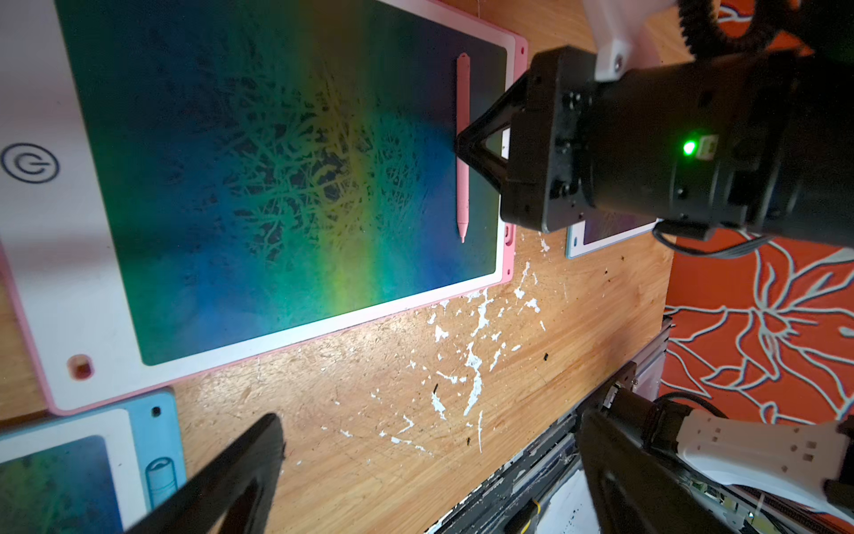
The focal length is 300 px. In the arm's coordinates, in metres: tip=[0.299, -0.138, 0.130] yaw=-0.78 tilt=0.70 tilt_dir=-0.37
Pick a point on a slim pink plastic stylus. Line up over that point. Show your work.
Slim pink plastic stylus: at (463, 190)
Going straight down, the gripper lands at: (319, 318)
Offset right in the picture ≈ 0.113 m
Offset up in the picture ≈ 0.069 m
Picture right, in the arm's axes = (cos(yaw), sin(yaw)) = (cos(-0.78), sin(-0.78)) = (0.711, -0.703)
Picture up, in the arm's axes = (-sin(yaw), cos(yaw)) = (0.703, 0.711)
Move = offset right × picture right + offset up × picture up = 0.113 × (0.711, -0.703) + 0.069 × (0.703, 0.711) = (0.129, -0.030) m
Goal = tip + move = (0.299, -0.138) + (0.129, -0.030) = (0.428, -0.168) m
Distance to move = √(0.129² + (-0.030)²) = 0.132 m
Lined up to begin with (within 0.02 m)? 0.132 ≥ 0.02, so no
